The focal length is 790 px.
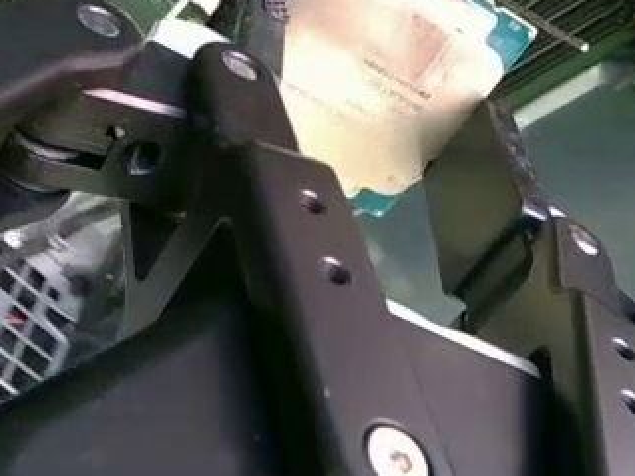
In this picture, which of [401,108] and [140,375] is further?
[401,108]

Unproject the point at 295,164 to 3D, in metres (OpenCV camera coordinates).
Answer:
(-0.003, -0.009, 0.095)

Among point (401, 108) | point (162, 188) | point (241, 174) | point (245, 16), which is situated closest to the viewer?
point (241, 174)

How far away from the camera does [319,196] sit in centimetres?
9.2

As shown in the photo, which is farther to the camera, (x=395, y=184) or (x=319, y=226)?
(x=395, y=184)

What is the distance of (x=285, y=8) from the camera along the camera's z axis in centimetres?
13.7

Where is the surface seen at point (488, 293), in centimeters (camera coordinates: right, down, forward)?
(2.9, 0.9, 13.4)

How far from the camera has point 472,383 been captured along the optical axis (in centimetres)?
9.1

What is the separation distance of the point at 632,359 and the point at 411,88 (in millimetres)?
71

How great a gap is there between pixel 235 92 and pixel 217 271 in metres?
0.028

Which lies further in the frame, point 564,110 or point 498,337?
point 564,110

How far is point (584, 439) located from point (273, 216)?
0.039m

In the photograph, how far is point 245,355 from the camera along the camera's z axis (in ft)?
0.253

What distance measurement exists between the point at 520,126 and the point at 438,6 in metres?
0.188

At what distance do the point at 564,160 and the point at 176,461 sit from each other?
253 millimetres

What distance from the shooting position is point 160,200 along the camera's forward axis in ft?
0.367

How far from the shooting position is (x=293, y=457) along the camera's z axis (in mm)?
68

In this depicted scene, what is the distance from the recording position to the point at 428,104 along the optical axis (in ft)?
0.507

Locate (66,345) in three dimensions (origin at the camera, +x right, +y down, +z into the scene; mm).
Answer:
(-120, 51, 384)

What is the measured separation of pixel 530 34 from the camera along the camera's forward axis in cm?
14.9

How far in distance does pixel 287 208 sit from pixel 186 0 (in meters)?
0.226

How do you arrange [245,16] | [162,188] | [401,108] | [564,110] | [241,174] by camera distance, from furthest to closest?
1. [564,110]
2. [401,108]
3. [245,16]
4. [162,188]
5. [241,174]

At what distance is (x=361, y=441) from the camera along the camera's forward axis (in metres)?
0.066
